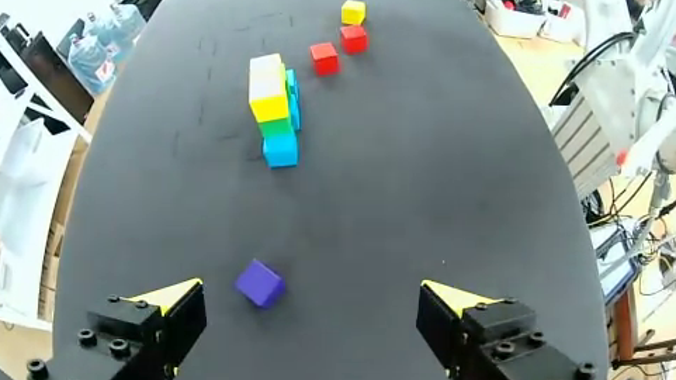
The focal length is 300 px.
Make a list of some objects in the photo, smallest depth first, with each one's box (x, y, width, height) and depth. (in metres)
purple cube: [236, 259, 49, 49]; 0.236 m
yellow cube: [249, 65, 41, 57]; 0.256 m
green block: [259, 117, 35, 21]; 0.286 m
blue cube: [263, 132, 36, 35]; 0.296 m
red cube: [309, 42, 30, 34]; 0.355 m
red cube: [340, 25, 28, 30]; 0.371 m
yellow cube: [342, 0, 23, 25]; 0.409 m
plastic water bottle: [69, 35, 48, 61]; 1.528 m
plastic water bottle: [111, 4, 35, 42]; 1.580 m

